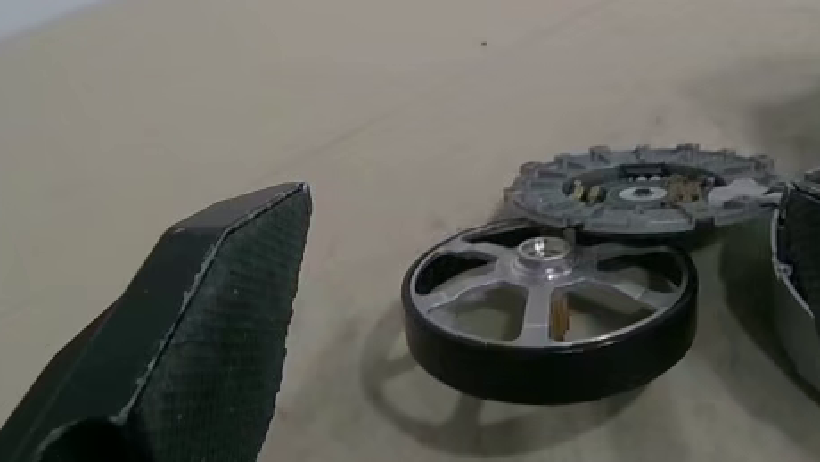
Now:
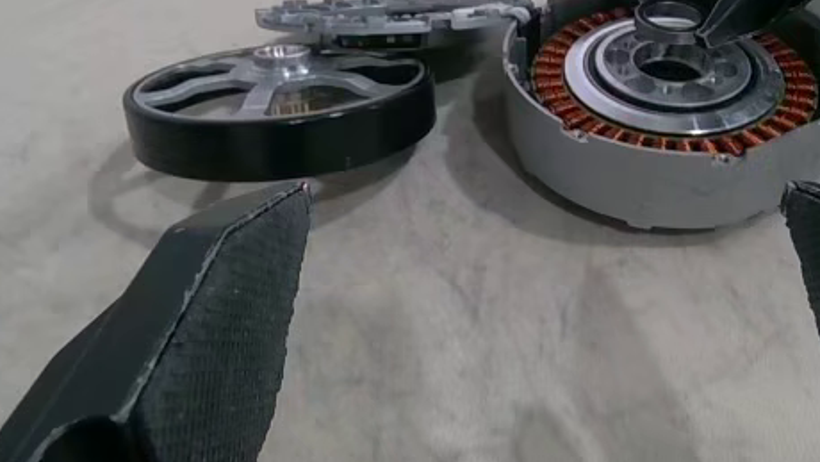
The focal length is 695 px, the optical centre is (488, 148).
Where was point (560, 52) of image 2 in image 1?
out of view
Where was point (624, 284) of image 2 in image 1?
out of view
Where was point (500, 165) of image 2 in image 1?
[766, 363]
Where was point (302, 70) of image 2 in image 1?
[566, 271]
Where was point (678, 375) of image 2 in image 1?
out of view
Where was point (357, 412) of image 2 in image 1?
out of view
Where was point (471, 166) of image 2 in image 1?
[735, 364]
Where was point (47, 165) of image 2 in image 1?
[316, 337]
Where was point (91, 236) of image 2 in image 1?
[368, 424]
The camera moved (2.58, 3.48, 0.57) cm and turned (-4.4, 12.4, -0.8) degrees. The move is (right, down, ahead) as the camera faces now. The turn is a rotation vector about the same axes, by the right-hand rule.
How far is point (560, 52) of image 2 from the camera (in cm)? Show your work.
Match in image 1: out of view, so can't triangulate
Depth by eye ~ 17.7 cm
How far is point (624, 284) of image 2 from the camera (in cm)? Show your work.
Match in image 1: out of view, so can't triangulate
Depth by eye ~ 14.2 cm
